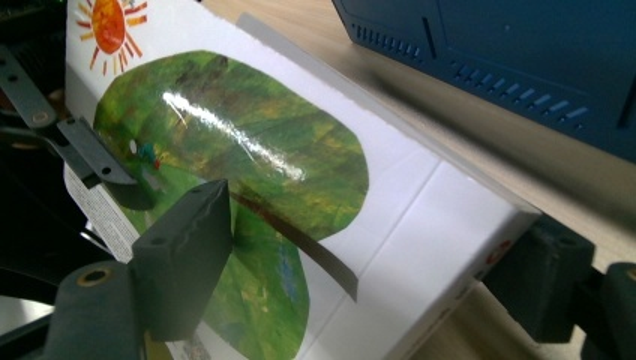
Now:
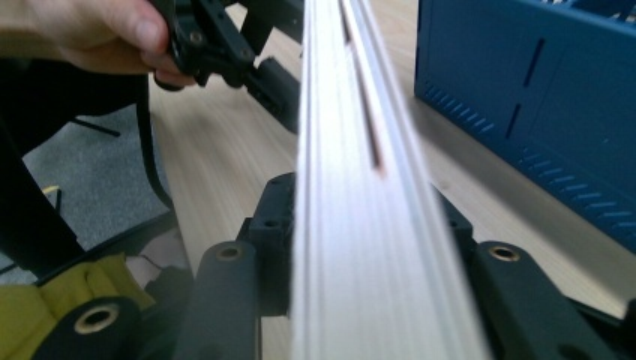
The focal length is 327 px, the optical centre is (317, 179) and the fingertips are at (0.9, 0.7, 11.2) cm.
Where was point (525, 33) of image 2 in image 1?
out of view
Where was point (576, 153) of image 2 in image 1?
[493, 52]
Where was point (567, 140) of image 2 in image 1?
[479, 40]
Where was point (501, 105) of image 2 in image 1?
[413, 25]
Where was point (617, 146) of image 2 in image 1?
[519, 30]
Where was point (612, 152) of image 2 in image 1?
[519, 38]
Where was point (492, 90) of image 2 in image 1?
[400, 11]
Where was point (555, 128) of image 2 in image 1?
[464, 31]
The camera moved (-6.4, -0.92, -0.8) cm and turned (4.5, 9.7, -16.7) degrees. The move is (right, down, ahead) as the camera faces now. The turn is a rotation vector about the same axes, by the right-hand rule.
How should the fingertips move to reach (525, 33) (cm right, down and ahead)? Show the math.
Same point in image 1: out of view, so can't triangulate
Depth by eye ≈ 14.8 cm
Right of the camera = (x − centre x) × depth / focal length = (525 − 317) × 14.8 / 327 = 9.4 cm
Down from the camera = (y − centre y) × depth / focal length = (33 − 179) × 14.8 / 327 = -6.6 cm
From the fingertips = (right, down, depth) − fingertips = (9.4, -6.6, 14.8) − (0.9, 0.7, 11.2) = (8.5, -7.3, 3.6) cm
Is that point where the fingertips would close? no
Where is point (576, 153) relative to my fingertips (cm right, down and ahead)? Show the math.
Same point in image 1: (493, 52)
Lens distortion: small
Corrected for the turn = (493, 52) rotated by (-4.5, -9.7, 16.7) degrees = (447, 131)
Parallax in x = 447 − 576 = -129 px
Pixels from centre = 447 − 317 = 130 px
Depth = (focal length × move right − pixels from centre × move ahead) / parallax = (327 × (-6.4) − 130 × (-0.8)) / (-129) = (-2092.8 − (-104)) / (-129) = -1988.8 / (-129) = 15.4 cm
Right of the camera = (x − centre x) × depth / focal length = (576 − 317) × 15.4 / 327 = 12.2 cm
Down from the camera = (y − centre y) × depth / focal length = (153 − 179) × 15.4 / 327 = -1.2 cm
From the fingertips = (right, down, depth) − fingertips = (12.2, -1.2, 15.4) − (0.9, 0.7, 11.2) = (11.3, -1.9, 4.2) cm
Is that point where the fingertips would close? no
